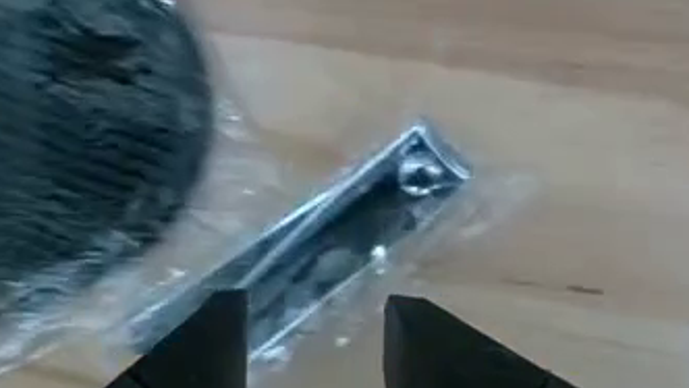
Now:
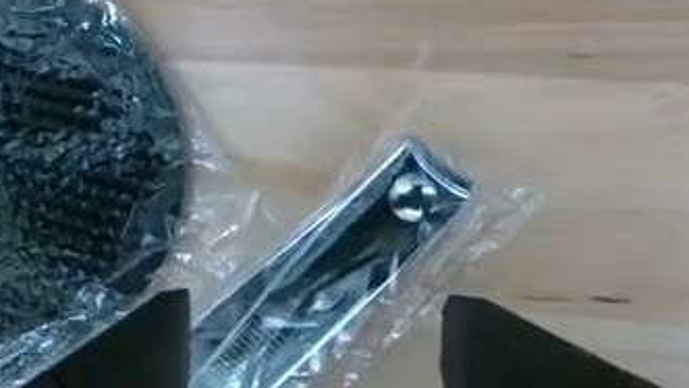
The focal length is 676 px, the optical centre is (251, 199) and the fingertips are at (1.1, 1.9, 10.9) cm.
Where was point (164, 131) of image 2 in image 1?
[194, 94]
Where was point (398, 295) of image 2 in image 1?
[392, 267]
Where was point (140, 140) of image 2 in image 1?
[171, 99]
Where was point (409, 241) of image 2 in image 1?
[408, 218]
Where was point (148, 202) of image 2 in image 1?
[171, 157]
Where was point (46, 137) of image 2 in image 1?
[82, 88]
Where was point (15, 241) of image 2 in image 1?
[42, 182]
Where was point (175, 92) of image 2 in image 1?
[208, 59]
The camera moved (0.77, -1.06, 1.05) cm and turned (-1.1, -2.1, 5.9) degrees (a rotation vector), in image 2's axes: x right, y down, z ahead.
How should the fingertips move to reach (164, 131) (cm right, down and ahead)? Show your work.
Match in image 1: (194, 94)
Lens distortion: small
With the camera's turn undone = (194, 94) rotated by (1.1, 2.1, -5.9) degrees = (208, 86)
Parallax in y = 86 - 131 = -45 px
Pixels from centre = 86 - 199 = -113 px
Depth = (focal length · move down - pixels from centre · move ahead) / parallax = (676 · (-1.06) - (-113) · 1.05) / (-45) = (-716.56 - (-118.65)) / (-45) = -597.91 / (-45) = 13.3 cm
Right of the camera = (x - centre x) · depth / focal length = (164 - 251) · 13.3 / 676 = -1.7 cm
Down from the camera = (y - centre y) · depth / focal length = (131 - 199) · 13.3 / 676 = -1.3 cm
From the fingertips = (right, down, depth) - fingertips = (-1.7, -1.3, 13.3) - (1.1, 1.9, 10.9) = (-2.8, -3.2, 2.4) cm
If I closed now, would that point be between the fingertips? no
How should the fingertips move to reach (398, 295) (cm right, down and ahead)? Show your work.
Match in image 1: (392, 267)
Lens distortion: small
With the camera's turn undone = (392, 267) rotated by (1.1, 2.1, -5.9) degrees = (423, 238)
Parallax in y = 238 - 295 = -57 px
Pixels from centre = 238 - 199 = 39 px
Depth = (focal length · move down - pixels from centre · move ahead) / parallax = (676 · (-1.06) - 39 · 1.05) / (-57) = (-716.56 - 40.95) / (-57) = -757.51 / (-57) = 13.3 cm
Right of the camera = (x - centre x) · depth / focal length = (398 - 251) · 13.3 / 676 = 2.9 cm
Down from the camera = (y - centre y) · depth / focal length = (295 - 199) · 13.3 / 676 = 1.9 cm
From the fingertips = (right, down, depth) - fingertips = (2.9, 1.9, 13.3) - (1.1, 1.9, 10.9) = (1.8, 0.0, 2.4) cm
If I closed now, would that point be between the fingertips? no
